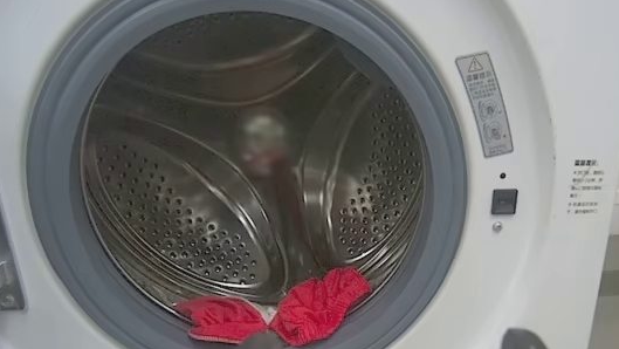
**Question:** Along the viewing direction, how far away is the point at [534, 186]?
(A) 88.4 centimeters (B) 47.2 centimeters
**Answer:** B

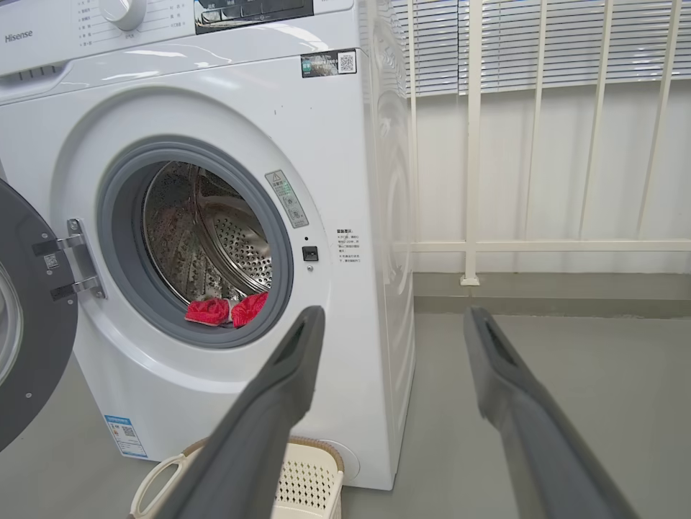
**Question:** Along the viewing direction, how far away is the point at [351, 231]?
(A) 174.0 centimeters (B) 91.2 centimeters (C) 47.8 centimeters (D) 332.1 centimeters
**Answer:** C

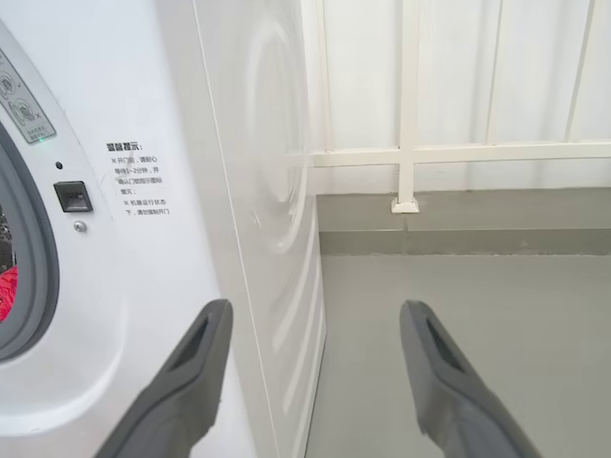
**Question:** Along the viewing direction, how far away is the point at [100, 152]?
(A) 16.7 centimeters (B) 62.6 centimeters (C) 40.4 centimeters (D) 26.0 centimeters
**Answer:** D

